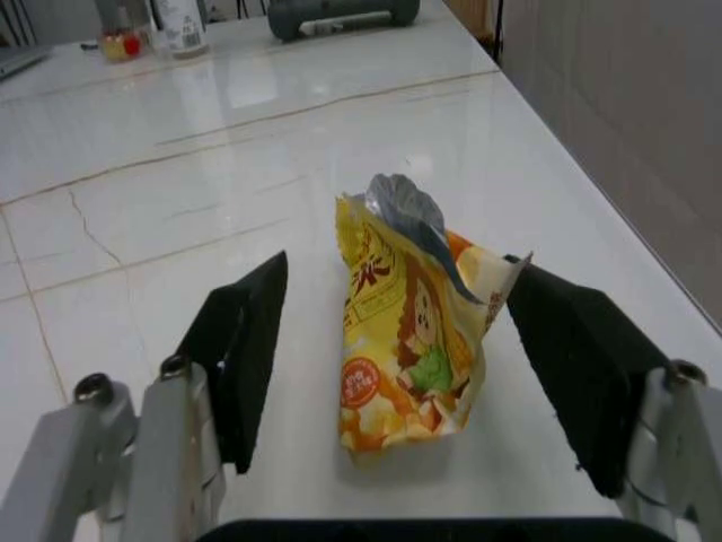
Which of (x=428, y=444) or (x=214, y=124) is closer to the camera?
(x=428, y=444)

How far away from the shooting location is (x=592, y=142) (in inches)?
42.87

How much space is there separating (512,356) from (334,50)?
0.409 m

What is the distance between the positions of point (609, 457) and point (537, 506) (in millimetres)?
31

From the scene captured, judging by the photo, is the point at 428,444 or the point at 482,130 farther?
the point at 482,130

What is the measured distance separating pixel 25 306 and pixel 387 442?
207 millimetres

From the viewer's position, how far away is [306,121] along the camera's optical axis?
1.065 feet

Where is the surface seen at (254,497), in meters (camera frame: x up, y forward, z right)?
(-0.057, 0.121, -0.035)

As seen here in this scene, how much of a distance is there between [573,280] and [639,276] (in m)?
0.029

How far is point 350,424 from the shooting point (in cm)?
12.3

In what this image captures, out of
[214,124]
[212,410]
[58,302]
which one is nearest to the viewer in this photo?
[212,410]

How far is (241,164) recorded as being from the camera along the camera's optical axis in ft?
0.921

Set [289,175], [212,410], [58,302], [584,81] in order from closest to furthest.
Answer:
[212,410] → [58,302] → [289,175] → [584,81]

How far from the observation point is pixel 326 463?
4.97 inches

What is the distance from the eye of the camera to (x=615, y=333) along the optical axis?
0.302ft

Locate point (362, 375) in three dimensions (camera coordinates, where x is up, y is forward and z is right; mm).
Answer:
(-28, 133, 1)

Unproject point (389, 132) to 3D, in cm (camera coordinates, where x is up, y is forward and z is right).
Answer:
(8.3, 29.2, 2.4)

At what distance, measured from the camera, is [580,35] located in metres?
1.122

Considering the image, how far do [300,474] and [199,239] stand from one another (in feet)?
0.460

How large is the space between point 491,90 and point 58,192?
363mm

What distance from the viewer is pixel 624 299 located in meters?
0.161

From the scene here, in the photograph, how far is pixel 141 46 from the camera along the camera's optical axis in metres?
0.561

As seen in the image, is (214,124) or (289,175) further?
(214,124)
